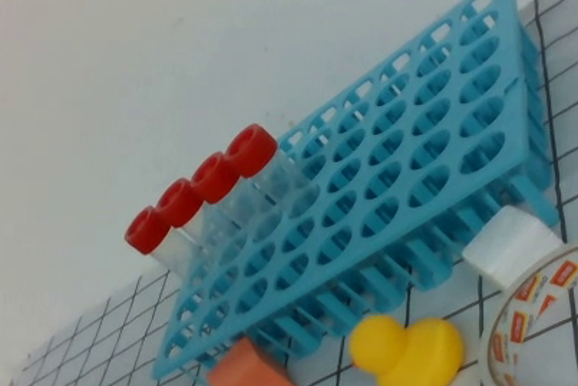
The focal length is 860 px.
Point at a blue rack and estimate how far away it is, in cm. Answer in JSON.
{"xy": [396, 221], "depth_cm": 43.7}
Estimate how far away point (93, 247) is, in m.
0.804
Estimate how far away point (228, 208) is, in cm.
54.8
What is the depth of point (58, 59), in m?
0.667
